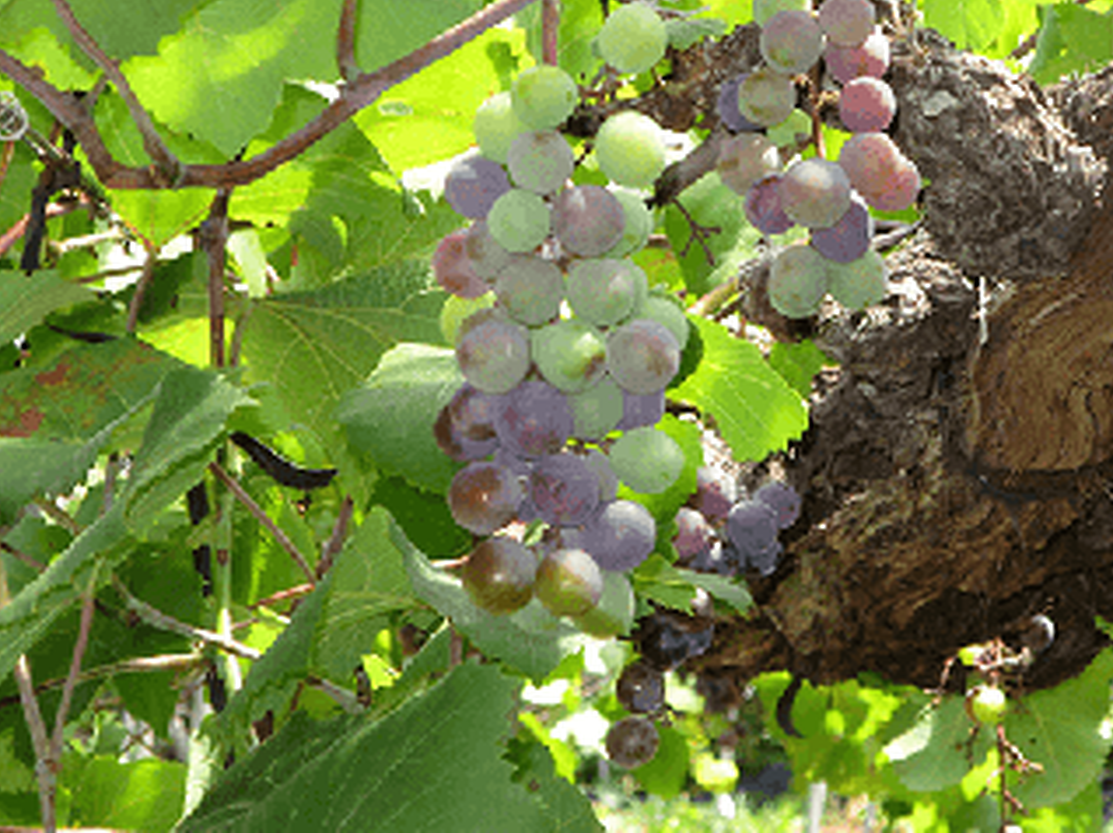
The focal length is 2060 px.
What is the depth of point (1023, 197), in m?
0.715
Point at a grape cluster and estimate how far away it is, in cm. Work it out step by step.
Location: (554, 348)
Endpoints: (554, 68), (561, 614)
Apparent span = √((561 − 554)² + (614 − 68)²) = 546 px
Actual span ≈ 15.8 cm
Distance from the camera = focal length × actual span ÷ apparent span = 2060 × 15.8 ÷ 546 = 59.6 cm
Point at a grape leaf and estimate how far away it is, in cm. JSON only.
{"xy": [309, 1], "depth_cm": 73.5}
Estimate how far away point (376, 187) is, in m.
0.900
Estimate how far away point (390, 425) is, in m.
0.656
